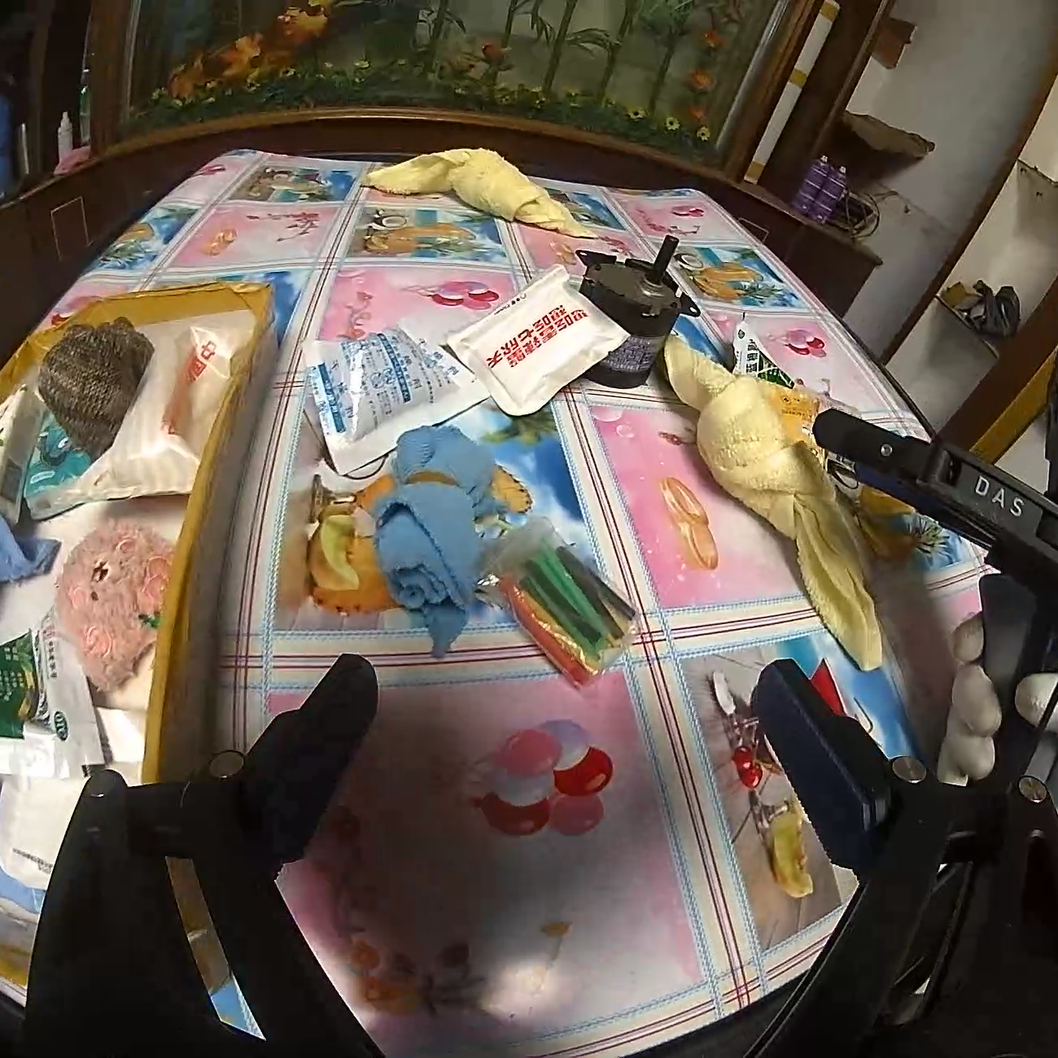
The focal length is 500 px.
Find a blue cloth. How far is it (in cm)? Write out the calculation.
Pixel: (430, 545)
Endpoints: (377, 523), (481, 551)
Size in the image = √((481 - 377)² + (551 - 523)²) = 108 px
Actual size ≈ 3.5 cm
Depth = focal length · actual size / size in the image = 500 · 3.5 / 108 = 16.2 cm
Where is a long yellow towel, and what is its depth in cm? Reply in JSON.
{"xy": [488, 181], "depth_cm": 38.2}
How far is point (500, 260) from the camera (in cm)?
35.0
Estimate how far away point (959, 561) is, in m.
0.282
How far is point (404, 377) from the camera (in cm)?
21.1
